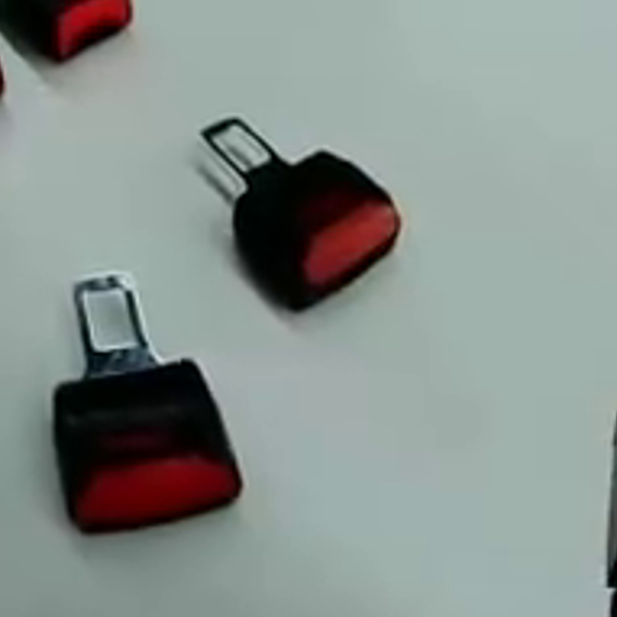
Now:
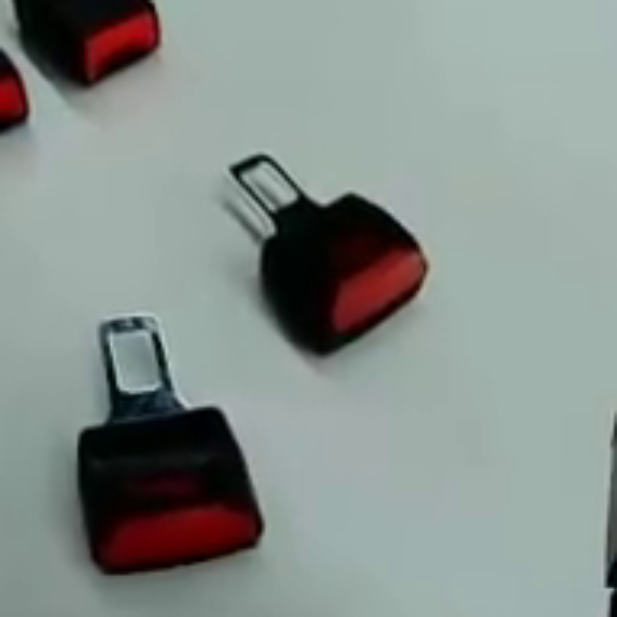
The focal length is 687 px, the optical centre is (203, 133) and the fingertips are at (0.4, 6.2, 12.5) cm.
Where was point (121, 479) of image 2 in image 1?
[95, 434]
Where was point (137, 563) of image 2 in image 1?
[115, 521]
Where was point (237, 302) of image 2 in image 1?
[211, 260]
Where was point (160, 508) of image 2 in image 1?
[135, 460]
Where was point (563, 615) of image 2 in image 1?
[553, 582]
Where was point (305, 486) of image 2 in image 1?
[282, 438]
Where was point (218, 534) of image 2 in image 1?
[195, 489]
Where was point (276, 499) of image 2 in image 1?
[253, 453]
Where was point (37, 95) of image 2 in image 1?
[11, 71]
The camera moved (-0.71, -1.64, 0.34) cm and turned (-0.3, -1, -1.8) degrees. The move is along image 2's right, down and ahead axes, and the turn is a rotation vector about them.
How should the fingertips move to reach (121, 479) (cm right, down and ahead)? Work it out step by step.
Same point in image 1: (95, 434)
Lens distortion: too large to triangulate
Depth by eye ≈ 18.9 cm
Right of the camera ≈ -2.5 cm
Down from the camera ≈ 10.5 cm
Offset = (right, down, depth) − fingertips = (-2.5, 10.5, 18.9) − (0.4, 6.2, 12.5) = (-2.9, 4.3, 6.4) cm
Between the fingers? no
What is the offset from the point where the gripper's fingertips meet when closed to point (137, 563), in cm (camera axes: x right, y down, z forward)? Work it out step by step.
Same point in image 1: (115, 521)
Lens distortion: too large to triangulate
Depth by eye ≈ 18.1 cm
Right of the camera ≈ -2.0 cm
Down from the camera ≈ 13.3 cm
Offset = (right, down, depth) − fingertips = (-2.0, 13.3, 18.1) − (0.4, 6.2, 12.5) = (-2.4, 7.1, 5.6) cm
Between the fingers? no
